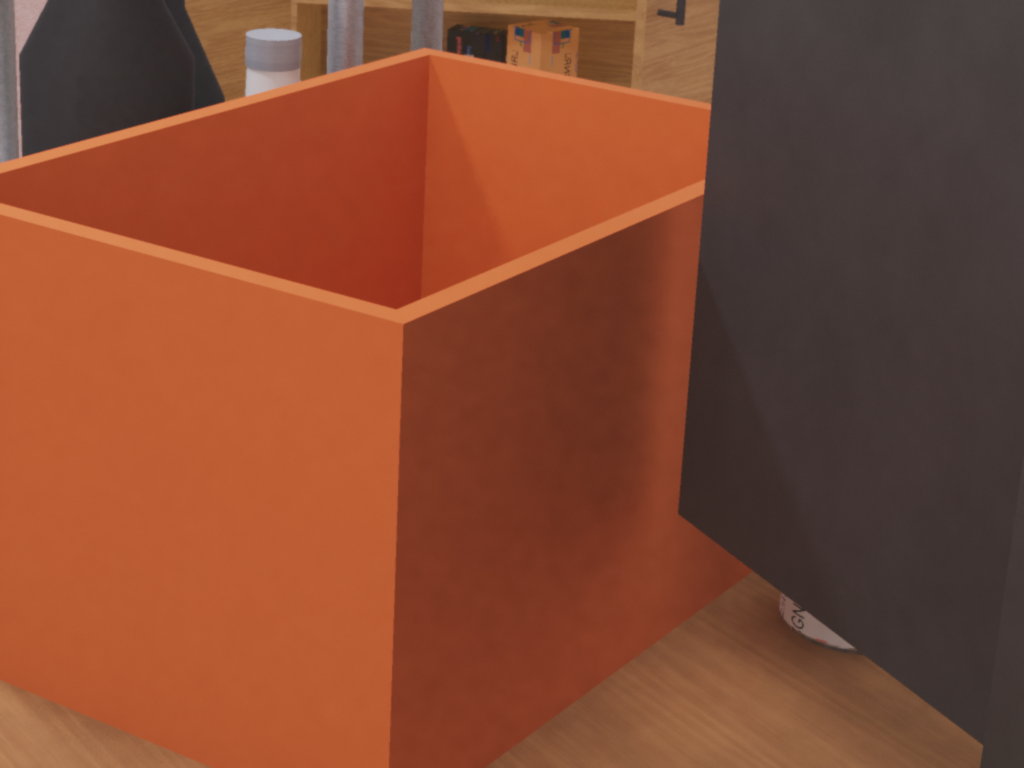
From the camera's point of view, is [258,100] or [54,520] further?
[258,100]

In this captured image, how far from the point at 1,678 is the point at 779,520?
14.00 inches

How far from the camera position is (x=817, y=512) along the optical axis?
3.023 ft

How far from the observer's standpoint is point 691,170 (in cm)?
117.2

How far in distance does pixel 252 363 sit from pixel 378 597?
0.103 m

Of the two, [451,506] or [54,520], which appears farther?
[54,520]

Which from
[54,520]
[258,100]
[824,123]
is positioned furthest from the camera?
[258,100]

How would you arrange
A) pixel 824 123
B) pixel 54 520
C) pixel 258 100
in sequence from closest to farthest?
pixel 824 123, pixel 54 520, pixel 258 100

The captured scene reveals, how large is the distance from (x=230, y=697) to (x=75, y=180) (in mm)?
255

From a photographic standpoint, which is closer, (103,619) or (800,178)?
(800,178)

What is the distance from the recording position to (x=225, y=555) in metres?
0.913

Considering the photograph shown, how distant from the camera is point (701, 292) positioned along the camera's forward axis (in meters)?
0.982

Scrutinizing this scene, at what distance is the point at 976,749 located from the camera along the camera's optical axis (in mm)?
998

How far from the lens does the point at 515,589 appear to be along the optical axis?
949 millimetres

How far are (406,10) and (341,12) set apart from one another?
1991 millimetres

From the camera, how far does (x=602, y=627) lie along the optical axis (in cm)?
102.7

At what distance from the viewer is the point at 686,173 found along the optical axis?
117.4 centimetres

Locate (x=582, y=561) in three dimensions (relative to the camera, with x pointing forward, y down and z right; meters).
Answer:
(0.994, 0.078, 0.031)

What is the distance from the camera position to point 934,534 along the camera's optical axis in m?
0.852

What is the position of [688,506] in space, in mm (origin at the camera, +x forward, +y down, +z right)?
(1015, 55, 79)

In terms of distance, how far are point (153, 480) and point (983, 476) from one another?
335 mm

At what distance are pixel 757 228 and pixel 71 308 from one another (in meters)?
0.284

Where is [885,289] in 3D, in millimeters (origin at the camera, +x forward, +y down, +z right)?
(860, -36, 142)
